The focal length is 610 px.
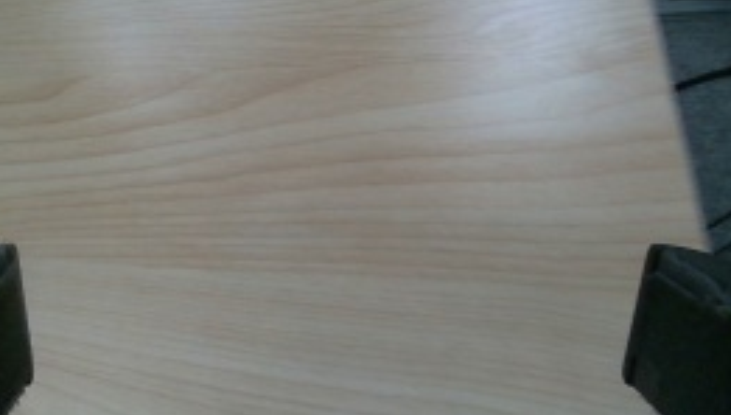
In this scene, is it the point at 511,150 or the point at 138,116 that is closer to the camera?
the point at 511,150

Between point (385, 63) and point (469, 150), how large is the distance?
4.9cm

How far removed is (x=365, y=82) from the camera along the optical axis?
202mm

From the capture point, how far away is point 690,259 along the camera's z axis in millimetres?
85

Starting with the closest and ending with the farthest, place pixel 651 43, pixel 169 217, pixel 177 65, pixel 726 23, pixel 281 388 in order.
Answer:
pixel 281 388 < pixel 169 217 < pixel 651 43 < pixel 177 65 < pixel 726 23

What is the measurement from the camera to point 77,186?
0.612 feet

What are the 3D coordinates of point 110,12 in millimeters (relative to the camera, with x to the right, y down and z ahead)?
(-112, -86, 257)

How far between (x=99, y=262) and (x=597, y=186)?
5.30 inches

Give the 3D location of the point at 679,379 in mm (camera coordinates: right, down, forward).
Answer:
(40, 22, 85)

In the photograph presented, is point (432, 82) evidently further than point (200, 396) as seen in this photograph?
Yes

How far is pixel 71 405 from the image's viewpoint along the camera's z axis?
0.14m

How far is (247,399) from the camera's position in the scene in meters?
0.13

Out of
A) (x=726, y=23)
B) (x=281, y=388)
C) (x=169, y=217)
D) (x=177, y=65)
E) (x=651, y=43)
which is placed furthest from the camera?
(x=726, y=23)

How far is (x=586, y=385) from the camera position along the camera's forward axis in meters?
0.13

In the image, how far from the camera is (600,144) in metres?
0.17

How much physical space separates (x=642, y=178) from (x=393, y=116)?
69mm

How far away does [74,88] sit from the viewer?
223mm

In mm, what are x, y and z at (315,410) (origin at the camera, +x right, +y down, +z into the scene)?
(-11, 44, 130)

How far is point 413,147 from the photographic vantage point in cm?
18.0

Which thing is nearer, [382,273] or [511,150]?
[382,273]

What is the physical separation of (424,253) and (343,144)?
0.154 ft

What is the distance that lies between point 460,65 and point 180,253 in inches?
4.16

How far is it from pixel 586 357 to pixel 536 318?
1.3 cm
